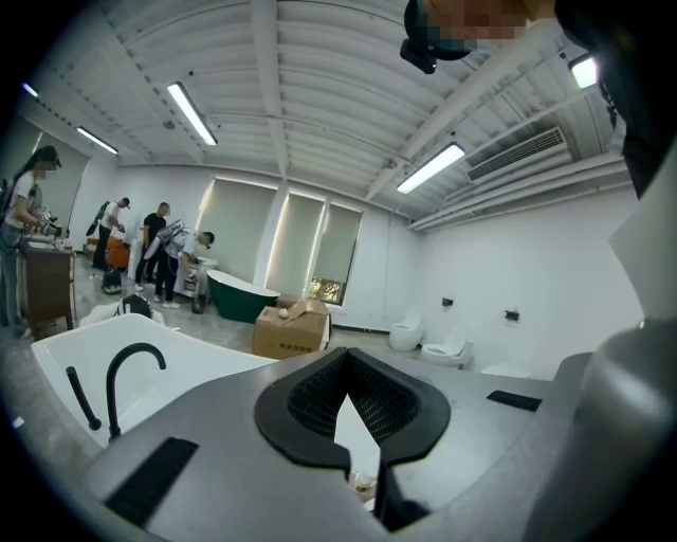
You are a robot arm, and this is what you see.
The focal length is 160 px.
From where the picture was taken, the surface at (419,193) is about 256.7 cm away.
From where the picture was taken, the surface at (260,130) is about 174.1 cm away.
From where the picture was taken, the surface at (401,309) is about 336.3 cm away.
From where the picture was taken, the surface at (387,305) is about 332.6 cm away.
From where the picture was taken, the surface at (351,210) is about 326.9 cm away.
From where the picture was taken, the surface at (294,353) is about 157.9 cm away.
